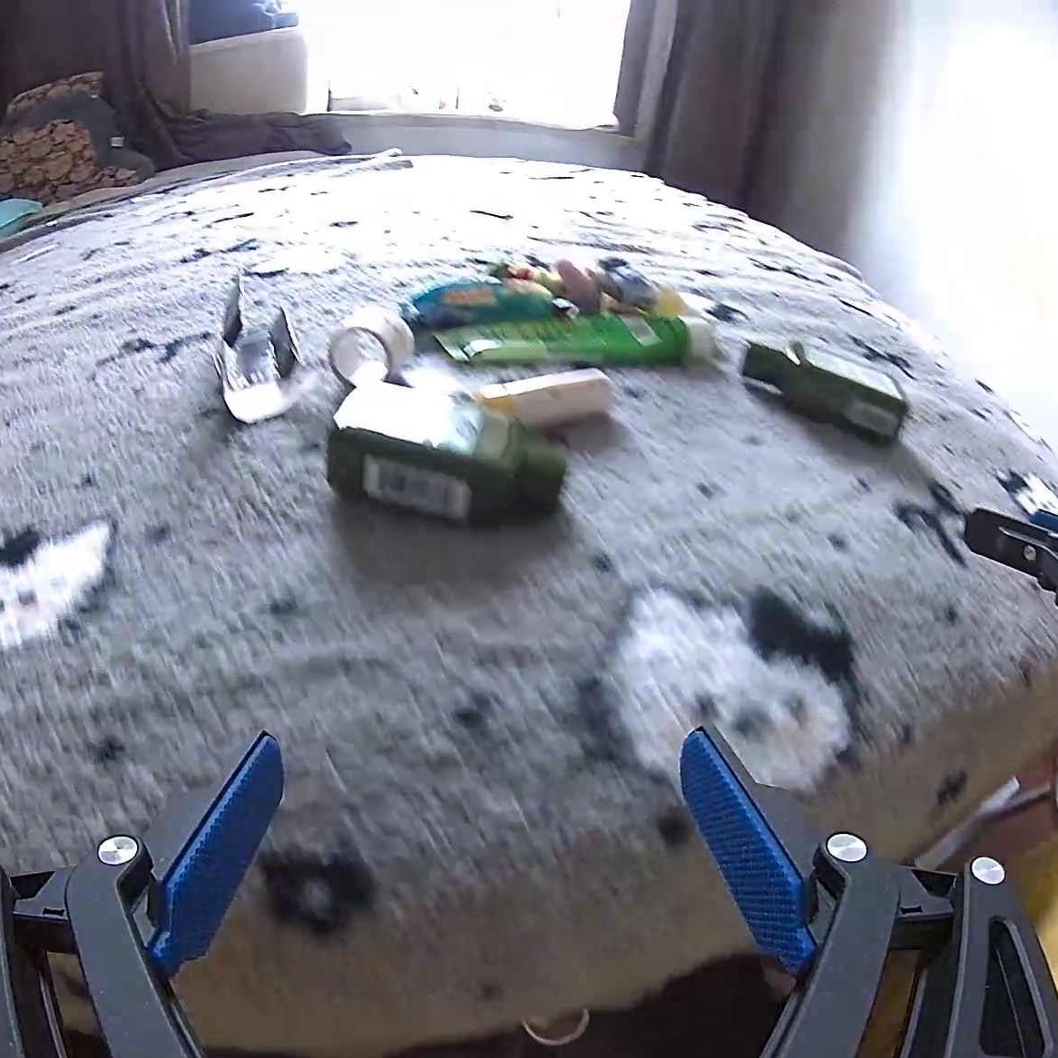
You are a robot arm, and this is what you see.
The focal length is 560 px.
what is distance of the grey patterned blanket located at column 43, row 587 to the camera Answer: 15.3cm.
Actual length of the dark green bottle located at column 406, row 448, please. Answer: 8.0cm.
How far off is the dark green bottle located at column 406, row 448 from whoever took this picture? Answer: 17.4cm.
